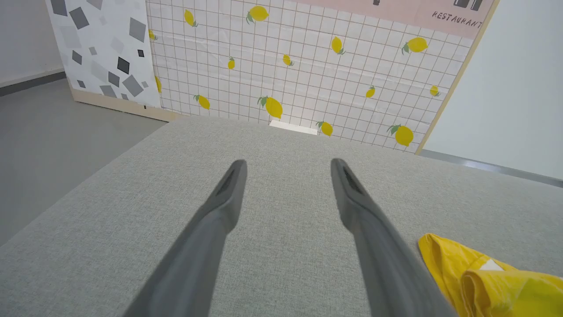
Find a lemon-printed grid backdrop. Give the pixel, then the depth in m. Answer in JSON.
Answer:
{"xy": [308, 66], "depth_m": 0.866}

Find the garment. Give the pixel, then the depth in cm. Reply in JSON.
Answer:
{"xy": [484, 282], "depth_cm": 17.8}

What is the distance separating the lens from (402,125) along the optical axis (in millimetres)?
920

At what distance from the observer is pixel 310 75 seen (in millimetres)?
882

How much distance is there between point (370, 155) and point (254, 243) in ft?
0.975

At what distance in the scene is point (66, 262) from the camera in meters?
0.194

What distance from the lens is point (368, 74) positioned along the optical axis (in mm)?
840

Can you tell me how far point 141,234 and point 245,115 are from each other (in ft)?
2.765

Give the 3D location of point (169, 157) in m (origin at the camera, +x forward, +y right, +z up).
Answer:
(0.348, -0.181, -0.011)

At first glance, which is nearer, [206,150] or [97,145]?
[206,150]

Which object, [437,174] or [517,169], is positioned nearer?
[437,174]

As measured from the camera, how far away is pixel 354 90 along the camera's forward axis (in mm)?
882

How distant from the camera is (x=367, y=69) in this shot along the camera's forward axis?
0.832 m

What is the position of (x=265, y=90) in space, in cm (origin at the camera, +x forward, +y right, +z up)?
(94.9, -6.4, 26.9)

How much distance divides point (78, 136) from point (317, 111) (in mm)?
1123

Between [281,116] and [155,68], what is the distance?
2.062 ft

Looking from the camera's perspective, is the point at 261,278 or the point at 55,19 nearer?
the point at 261,278

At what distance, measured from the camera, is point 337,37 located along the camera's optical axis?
2.603ft

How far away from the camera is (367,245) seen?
0.069 m
